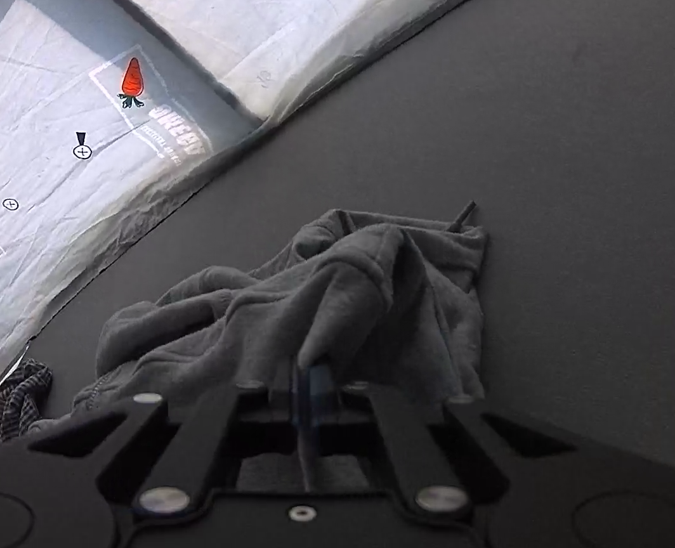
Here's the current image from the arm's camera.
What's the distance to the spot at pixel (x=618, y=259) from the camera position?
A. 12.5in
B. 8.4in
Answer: B.
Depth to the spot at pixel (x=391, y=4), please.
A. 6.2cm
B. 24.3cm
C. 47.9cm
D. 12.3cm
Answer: C.
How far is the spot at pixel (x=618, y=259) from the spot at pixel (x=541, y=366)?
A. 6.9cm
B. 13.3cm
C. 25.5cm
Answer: A.
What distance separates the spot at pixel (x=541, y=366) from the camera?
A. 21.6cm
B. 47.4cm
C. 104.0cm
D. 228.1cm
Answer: A.
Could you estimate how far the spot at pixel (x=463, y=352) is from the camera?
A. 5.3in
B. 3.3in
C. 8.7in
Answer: C.
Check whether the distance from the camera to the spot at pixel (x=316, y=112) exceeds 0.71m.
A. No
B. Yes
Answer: A.
